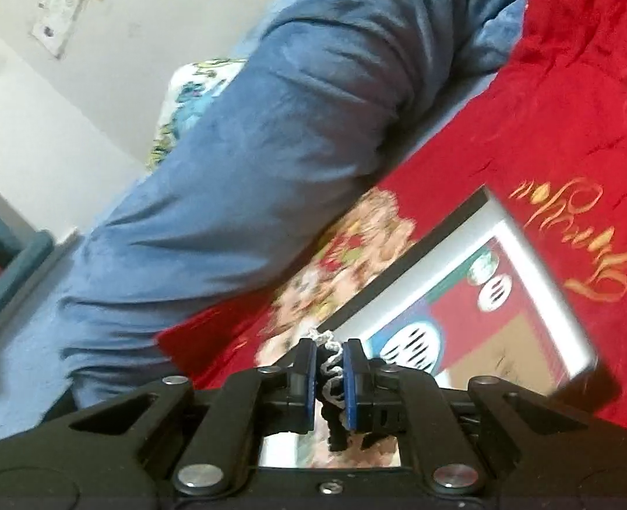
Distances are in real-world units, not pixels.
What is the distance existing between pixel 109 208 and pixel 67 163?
0.742 feet

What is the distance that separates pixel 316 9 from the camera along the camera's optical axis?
547 millimetres

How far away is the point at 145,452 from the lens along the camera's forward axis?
0.063 m

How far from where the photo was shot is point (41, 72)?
131.7 centimetres

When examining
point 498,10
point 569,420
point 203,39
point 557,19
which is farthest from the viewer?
point 203,39

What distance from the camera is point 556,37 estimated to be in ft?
1.413

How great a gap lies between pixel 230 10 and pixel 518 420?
4.081 ft

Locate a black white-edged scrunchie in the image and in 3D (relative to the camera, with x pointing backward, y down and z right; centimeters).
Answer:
[329,384], at (-11.3, 3.5, 0.4)

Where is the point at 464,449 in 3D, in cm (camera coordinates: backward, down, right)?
(-6.1, 3.1, 2.4)

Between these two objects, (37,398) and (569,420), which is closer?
(569,420)

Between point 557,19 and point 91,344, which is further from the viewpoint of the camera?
point 91,344

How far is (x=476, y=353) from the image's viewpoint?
0.295m

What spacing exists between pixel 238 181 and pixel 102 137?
1.087 meters

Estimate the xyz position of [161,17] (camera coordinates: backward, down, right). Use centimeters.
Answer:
(-110.1, -70.1, -46.2)

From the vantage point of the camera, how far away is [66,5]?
111.5 centimetres

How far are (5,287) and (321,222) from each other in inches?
33.91

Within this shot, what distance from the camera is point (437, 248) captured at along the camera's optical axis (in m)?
0.388

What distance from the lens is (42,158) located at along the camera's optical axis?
1223 mm
